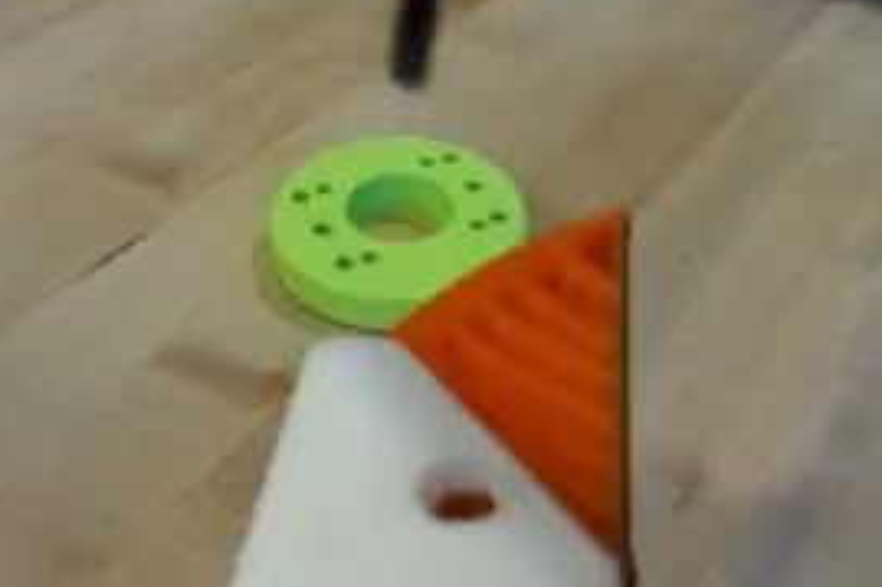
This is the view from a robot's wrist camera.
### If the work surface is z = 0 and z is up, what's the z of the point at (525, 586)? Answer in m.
0.191

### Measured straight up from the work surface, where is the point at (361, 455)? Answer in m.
0.188

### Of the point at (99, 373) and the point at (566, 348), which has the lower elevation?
point at (99, 373)

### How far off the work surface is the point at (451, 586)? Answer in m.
0.191

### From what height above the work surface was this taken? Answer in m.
0.283

